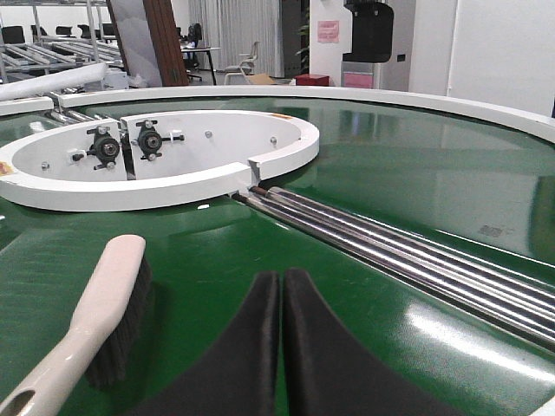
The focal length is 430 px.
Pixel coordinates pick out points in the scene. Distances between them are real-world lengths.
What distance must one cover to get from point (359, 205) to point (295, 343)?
0.571 meters

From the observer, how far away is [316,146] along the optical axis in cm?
84.6

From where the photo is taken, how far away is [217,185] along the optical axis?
2.161 feet

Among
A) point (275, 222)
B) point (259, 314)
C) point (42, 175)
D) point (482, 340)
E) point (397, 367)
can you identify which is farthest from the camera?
point (42, 175)

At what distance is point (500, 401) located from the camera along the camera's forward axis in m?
0.300

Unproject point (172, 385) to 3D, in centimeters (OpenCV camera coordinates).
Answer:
(-1.9, 3.4, 7.7)

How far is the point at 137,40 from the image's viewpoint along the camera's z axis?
2146 millimetres

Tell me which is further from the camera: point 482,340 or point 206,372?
point 482,340

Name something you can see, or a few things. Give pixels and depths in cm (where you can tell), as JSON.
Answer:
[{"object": "silver roller rods", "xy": [390, 251], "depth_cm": 50.8}, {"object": "broom", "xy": [101, 303], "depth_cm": 32.3}, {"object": "white central ring", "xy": [156, 165]}]

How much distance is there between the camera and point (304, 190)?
71.8cm

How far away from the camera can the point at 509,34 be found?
308.3 cm

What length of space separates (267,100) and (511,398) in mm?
1412

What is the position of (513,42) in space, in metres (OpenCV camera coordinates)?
(1.679, -1.071, 3.081)

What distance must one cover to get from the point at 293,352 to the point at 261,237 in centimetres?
46.0

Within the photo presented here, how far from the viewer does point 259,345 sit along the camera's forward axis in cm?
8.4

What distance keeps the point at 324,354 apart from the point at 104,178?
1069mm

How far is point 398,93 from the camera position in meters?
1.439

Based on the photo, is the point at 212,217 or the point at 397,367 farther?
the point at 212,217
